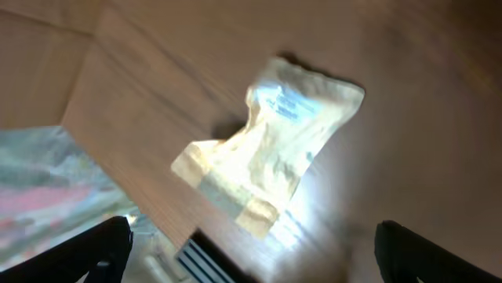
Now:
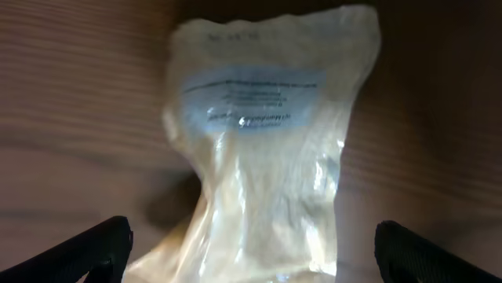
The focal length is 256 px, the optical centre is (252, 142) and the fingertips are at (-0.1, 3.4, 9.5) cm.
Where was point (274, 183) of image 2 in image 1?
[276, 145]
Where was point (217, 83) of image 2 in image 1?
[275, 87]
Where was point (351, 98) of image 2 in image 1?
[332, 129]
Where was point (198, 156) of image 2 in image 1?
[251, 111]
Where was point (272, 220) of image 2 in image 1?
[266, 162]
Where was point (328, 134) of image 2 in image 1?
[314, 139]
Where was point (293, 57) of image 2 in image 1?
[311, 94]
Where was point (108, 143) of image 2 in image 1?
[217, 88]
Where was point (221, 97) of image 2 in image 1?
[273, 94]
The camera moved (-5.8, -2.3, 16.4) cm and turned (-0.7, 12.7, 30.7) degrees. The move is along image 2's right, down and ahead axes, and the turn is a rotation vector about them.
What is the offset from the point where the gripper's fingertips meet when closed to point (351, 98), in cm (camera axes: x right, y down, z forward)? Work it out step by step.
Same point in image 1: (332, 129)
Lens distortion: small
Without the rotation = (332, 129) rotated by (0.7, -12.7, -30.7) degrees = (258, 103)
Disparity in x = 258 − 351 = -93 px
Pixels from centre = 258 − 252 = 6 px
Depth = (focal length × move right − pixels from centre × move ahead) / disparity = (256 × (-5.8) − 6 × 16.4) / (-93) = (-1484.8 − 98.4) / (-93) = -1583.2 / (-93) = 17.0 cm
Right of the camera = (x − centre x) × depth / focal length = (351 − 252) × 17.0 / 256 = 6.6 cm
Down from the camera = (y − centre y) × depth / focal length = (98 − 142) × 17.0 / 256 = -2.9 cm
Offset = (right, down, depth) − fingertips = (6.6, -2.9, 17.0) − (-0.1, 3.4, 9.5) = (6.7, -6.3, 7.5) cm
Would the fingertips close on that exact spot? no
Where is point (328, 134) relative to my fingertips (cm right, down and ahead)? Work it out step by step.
Same point in image 1: (314, 139)
Lens distortion: small
Without the rotation = (314, 139) rotated by (0.7, -12.7, -30.7) degrees = (248, 120)
Disparity in x = 248 − 328 = -80 px
Pixels from centre = 248 − 252 = -4 px
Depth = (focal length × move right − pixels from centre × move ahead) / disparity = (256 × (-5.8) − (-4) × 16.4) / (-80) = (-1484.8 − (-65.6)) / (-80) = -1419.2 / (-80) = 17.7 cm
Right of the camera = (x − centre x) × depth / focal length = (328 − 252) × 17.7 / 256 = 5.3 cm
Down from the camera = (y − centre y) × depth / focal length = (134 − 142) × 17.7 / 256 = -0.6 cm
Offset = (right, down, depth) − fingertips = (5.3, -0.6, 17.7) − (-0.1, 3.4, 9.5) = (5.4, -4.0, 8.2) cm
Would the fingertips close on that exact spot? no
